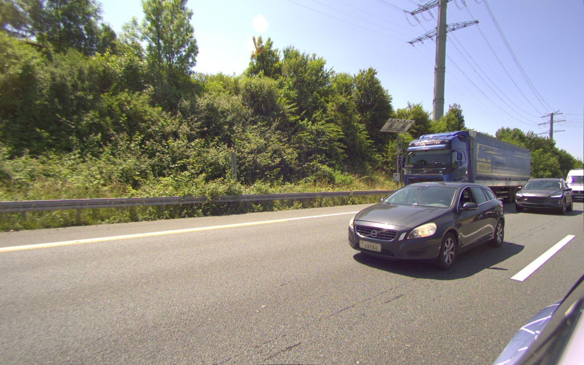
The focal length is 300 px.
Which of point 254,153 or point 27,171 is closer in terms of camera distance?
point 27,171

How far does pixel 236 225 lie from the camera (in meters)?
9.43

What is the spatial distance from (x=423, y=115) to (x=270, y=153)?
28.6m

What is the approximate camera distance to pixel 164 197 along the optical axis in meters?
11.7

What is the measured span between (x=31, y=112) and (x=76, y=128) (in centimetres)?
179

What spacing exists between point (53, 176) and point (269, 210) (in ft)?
27.8

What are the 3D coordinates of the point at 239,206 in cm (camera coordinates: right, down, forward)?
(-221, 122, 1364)

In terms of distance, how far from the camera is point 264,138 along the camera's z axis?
68.2 feet

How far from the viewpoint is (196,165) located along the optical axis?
1464 centimetres

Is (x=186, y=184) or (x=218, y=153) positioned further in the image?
(x=218, y=153)

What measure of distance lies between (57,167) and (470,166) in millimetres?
18633

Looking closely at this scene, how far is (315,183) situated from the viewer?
20333 millimetres

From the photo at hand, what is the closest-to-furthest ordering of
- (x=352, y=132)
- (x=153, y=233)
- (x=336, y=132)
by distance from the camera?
(x=153, y=233), (x=336, y=132), (x=352, y=132)

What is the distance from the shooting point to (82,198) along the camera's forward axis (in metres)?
10.4

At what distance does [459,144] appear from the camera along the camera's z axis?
47.9 feet

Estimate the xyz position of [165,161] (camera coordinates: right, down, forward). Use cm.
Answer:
(-590, -79, 1455)

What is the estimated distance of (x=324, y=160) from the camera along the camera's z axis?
23.4 metres

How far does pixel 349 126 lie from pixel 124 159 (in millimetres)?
19585

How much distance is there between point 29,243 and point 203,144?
11871 mm

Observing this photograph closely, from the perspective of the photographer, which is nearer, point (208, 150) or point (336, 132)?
point (208, 150)

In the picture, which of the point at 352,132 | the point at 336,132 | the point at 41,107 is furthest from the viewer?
the point at 352,132

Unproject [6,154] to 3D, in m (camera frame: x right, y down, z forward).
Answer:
(-11.09, -0.93, 11.89)

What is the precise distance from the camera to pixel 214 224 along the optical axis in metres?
9.88
